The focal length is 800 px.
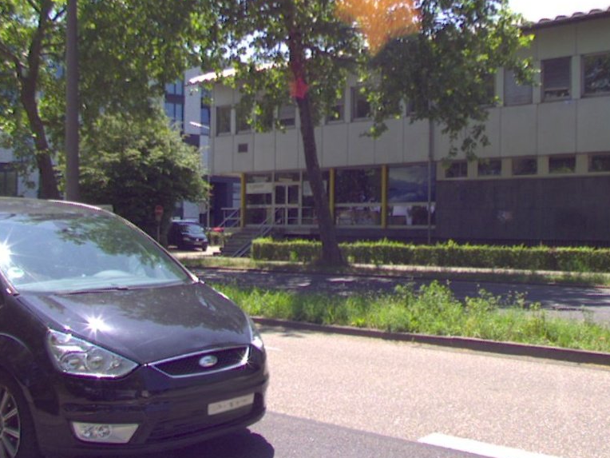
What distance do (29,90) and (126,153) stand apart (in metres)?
12.6

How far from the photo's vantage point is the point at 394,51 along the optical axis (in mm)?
20230

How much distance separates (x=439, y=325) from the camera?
31.9 ft

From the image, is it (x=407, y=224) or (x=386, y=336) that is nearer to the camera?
(x=386, y=336)

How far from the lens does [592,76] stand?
31376 mm

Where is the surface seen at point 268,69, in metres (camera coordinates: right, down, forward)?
(-1.14, -4.91, 25.09)

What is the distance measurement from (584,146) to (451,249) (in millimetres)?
6285

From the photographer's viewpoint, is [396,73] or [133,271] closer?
[133,271]

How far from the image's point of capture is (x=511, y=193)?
3048cm

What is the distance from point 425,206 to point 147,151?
18.9 metres

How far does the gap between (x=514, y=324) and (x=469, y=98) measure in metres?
12.0

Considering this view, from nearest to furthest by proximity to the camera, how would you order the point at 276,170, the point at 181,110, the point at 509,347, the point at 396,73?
the point at 509,347 → the point at 396,73 → the point at 276,170 → the point at 181,110

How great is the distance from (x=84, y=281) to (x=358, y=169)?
30.5 m

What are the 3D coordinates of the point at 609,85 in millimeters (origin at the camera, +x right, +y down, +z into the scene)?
(11879, -5429, 30967)

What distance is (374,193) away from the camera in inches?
1520

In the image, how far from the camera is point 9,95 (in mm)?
35970

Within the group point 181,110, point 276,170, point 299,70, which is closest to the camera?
point 299,70

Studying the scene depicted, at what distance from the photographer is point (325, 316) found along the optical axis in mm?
10969

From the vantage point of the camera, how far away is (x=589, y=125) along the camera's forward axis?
27.9 m

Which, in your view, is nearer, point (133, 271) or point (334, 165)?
point (133, 271)

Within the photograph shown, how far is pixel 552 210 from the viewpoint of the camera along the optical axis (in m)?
29.3

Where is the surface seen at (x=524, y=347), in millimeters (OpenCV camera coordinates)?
(2406, 1257, 8754)

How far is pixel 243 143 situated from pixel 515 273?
2172 cm
